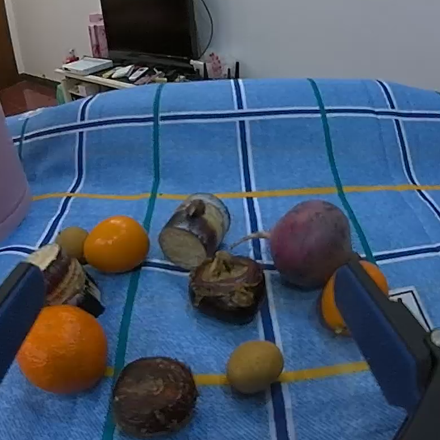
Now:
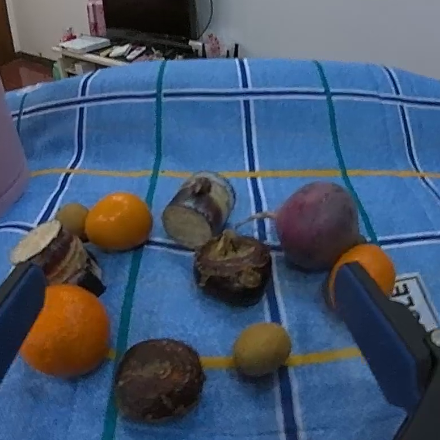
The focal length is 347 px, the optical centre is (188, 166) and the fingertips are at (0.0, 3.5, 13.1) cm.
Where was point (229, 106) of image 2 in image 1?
[225, 127]
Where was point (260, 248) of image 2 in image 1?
[254, 268]
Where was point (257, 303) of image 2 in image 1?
[251, 321]
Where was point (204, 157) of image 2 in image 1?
[203, 178]
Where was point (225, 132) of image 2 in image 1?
[223, 153]
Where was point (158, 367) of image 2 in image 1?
[151, 384]
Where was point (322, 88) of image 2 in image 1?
[317, 106]
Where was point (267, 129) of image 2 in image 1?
[264, 149]
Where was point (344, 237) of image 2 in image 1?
[336, 254]
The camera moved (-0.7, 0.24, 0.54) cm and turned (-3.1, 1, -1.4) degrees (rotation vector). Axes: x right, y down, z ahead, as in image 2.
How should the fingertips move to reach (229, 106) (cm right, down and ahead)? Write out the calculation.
Match in image 1: (225, 127)
Lens distortion: small
Without the rotation = (225, 127) rotated by (3.1, -1, 1.4) degrees = (220, 109)
Parallax in x = 220 - 229 = -9 px, too small to triangulate
Depth ≈ 30.4 cm
Right of the camera = (x - centre x) · depth / focal length = (229 - 188) · 30.4 / 347 = 3.6 cm
Down from the camera = (y - centre y) · depth / focal length = (106 - 166) · 30.4 / 347 = -5.3 cm
From the fingertips = (right, down, depth) - fingertips = (3.6, -5.3, 30.4) - (0.0, 3.5, 13.1) = (3.6, -8.8, 17.3) cm
Would closing now pinch that exact spot? no
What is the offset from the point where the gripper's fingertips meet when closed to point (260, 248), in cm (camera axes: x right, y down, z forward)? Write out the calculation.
Match in image 1: (254, 268)
Lens distortion: small
Without the rotation = (254, 268) rotated by (3.1, -1, 1.4) degrees = (245, 249)
Parallax in x = 245 - 260 = -15 px
Pixels from centre = 245 - 188 = 57 px
Depth = (focal length · move right - pixels from centre · move ahead) / parallax = (347 · (-0.7) - 57 · 0.54) / (-15) = (-242.9 - 30.78) / (-15) = -273.68 / (-15) = 18.2 cm
Right of the camera ≈ 3.9 cm
Down from the camera ≈ 4.5 cm
From the fingertips = (right, down, depth) - fingertips = (3.9, 4.5, 18.2) - (0.0, 3.5, 13.1) = (3.9, 1.0, 5.1) cm
Would closing now pinch that exact spot? no
